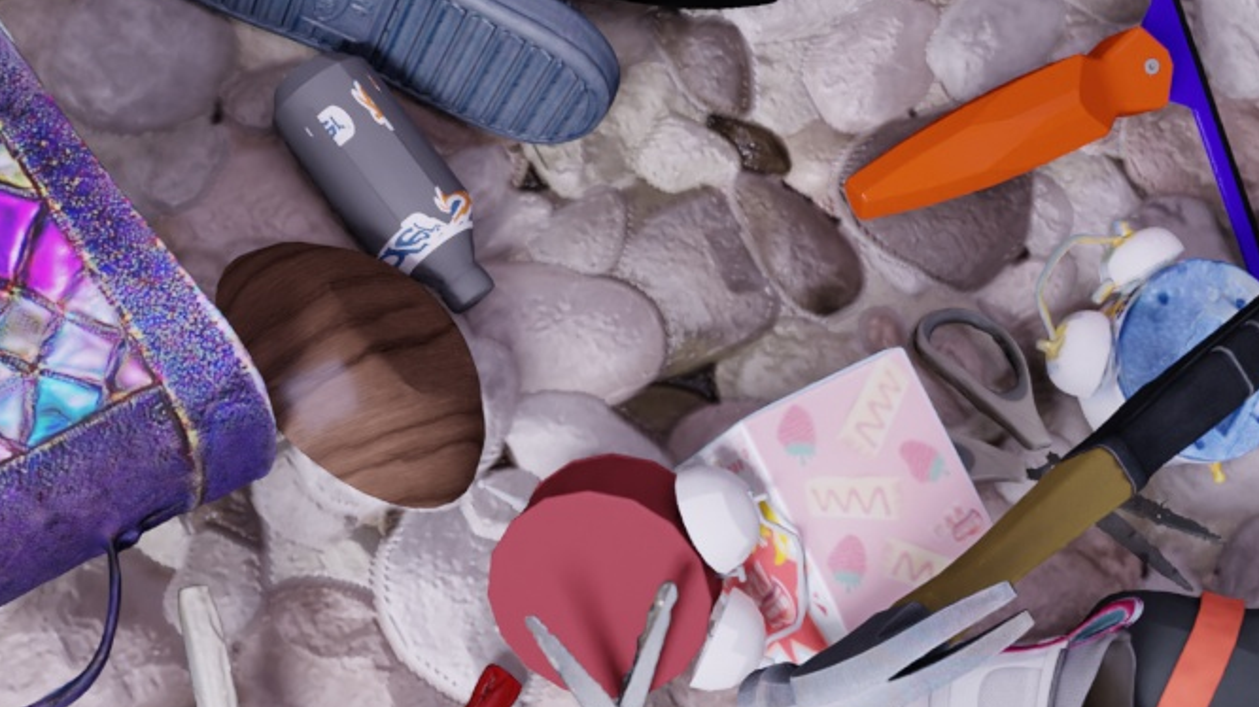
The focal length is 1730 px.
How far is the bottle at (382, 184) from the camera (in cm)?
67.9
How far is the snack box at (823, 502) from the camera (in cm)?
68.3
